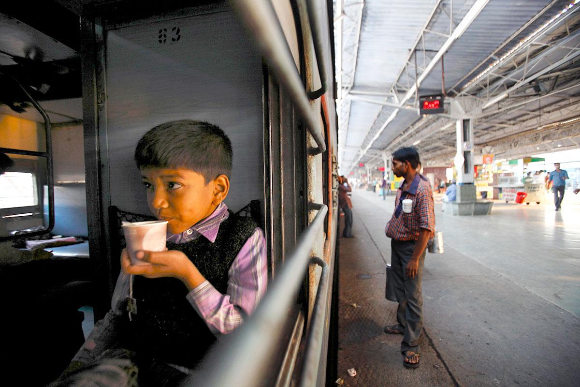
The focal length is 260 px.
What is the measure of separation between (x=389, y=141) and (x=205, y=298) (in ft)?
81.9

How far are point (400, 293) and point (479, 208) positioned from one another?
32.2 feet

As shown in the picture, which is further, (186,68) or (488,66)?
(488,66)

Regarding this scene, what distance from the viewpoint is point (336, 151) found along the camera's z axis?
5.50 meters

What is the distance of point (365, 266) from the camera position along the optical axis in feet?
16.0

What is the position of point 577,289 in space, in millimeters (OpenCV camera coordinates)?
(3809, 1272, 3449)

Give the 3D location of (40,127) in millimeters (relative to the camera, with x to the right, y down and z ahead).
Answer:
(-3329, -875, 3477)

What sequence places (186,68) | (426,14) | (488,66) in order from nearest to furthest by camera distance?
(186,68), (426,14), (488,66)

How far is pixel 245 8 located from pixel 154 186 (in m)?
0.98

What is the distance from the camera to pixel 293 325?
4.09 ft

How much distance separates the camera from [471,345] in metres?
2.48

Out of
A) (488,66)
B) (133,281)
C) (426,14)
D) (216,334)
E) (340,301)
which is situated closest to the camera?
(216,334)

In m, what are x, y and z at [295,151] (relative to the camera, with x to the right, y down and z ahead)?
(0.03, -0.24, 1.48)

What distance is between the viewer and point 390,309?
126 inches

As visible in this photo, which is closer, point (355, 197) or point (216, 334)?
point (216, 334)

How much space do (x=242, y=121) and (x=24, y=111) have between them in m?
3.25

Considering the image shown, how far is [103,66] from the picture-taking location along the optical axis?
186 cm

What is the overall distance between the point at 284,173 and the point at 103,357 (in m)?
1.17

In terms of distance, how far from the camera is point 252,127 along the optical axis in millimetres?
1593

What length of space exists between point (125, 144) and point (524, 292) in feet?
15.8

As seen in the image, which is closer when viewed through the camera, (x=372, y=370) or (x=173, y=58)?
(x=173, y=58)

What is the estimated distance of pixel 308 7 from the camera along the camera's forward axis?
2.47 feet

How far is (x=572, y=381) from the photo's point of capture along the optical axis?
202 cm
